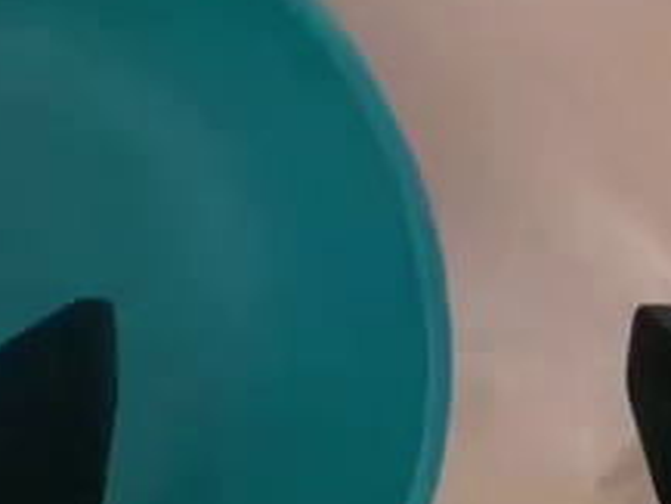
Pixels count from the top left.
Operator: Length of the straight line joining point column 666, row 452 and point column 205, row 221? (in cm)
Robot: Roughly 11.0 centimeters
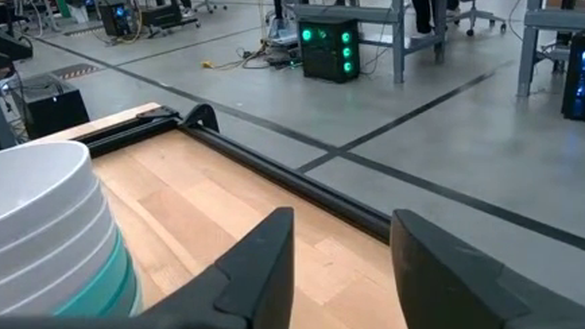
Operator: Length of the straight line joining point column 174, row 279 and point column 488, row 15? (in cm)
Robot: Roughly 500.5 centimeters
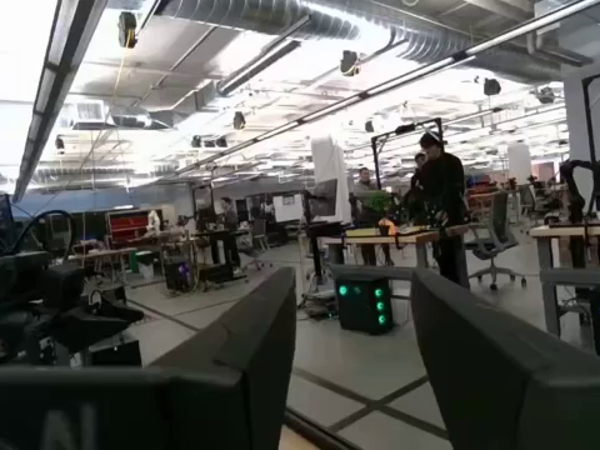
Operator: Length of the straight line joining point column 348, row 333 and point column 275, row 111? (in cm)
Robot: Roughly 355.4 centimeters
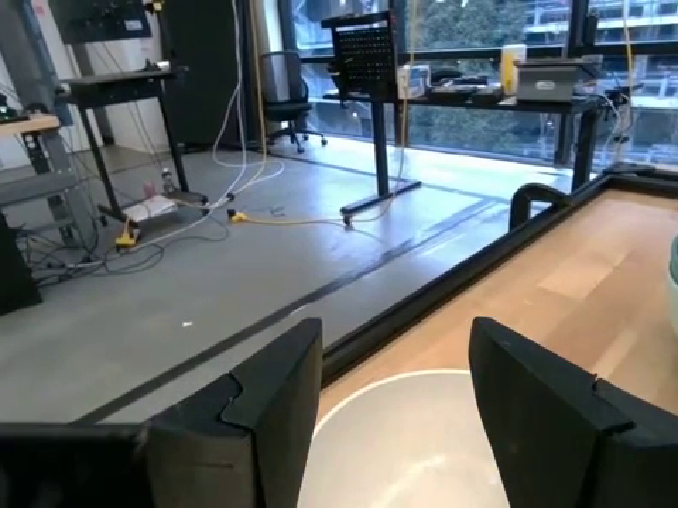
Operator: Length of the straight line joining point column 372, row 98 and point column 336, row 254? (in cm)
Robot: Roughly 91.2 centimeters
